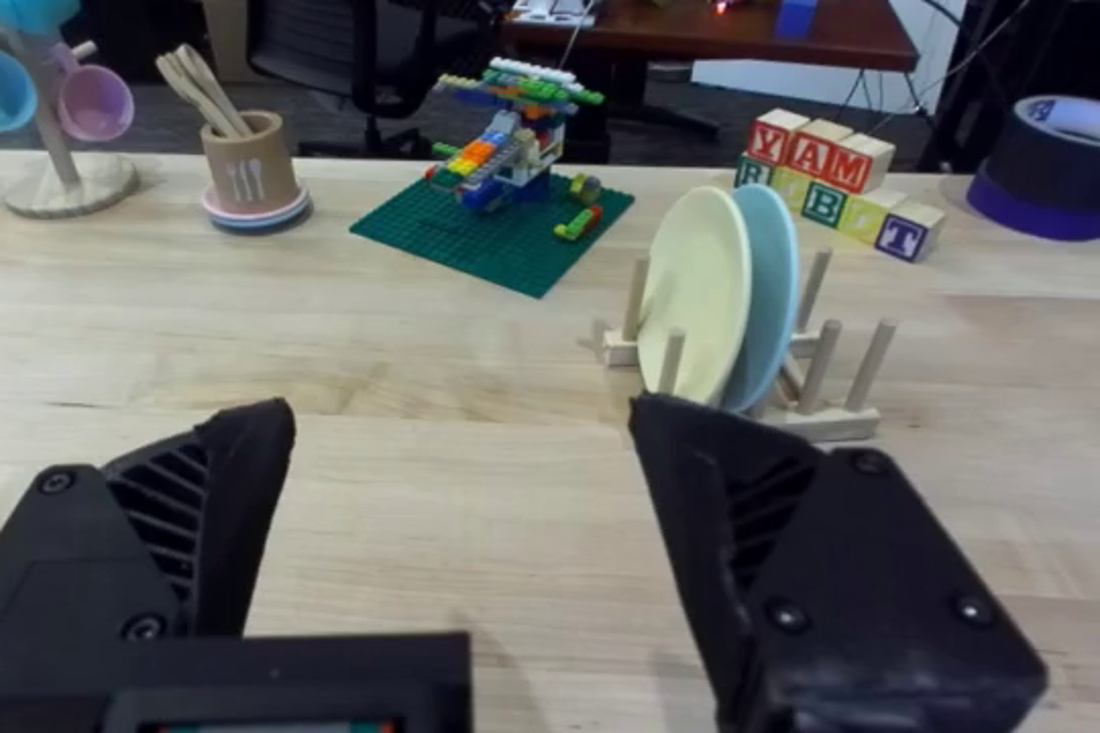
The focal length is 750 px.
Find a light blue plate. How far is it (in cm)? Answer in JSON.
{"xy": [771, 231], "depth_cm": 33.6}
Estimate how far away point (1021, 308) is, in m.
0.481
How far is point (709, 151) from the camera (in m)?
2.500
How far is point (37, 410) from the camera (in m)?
0.409
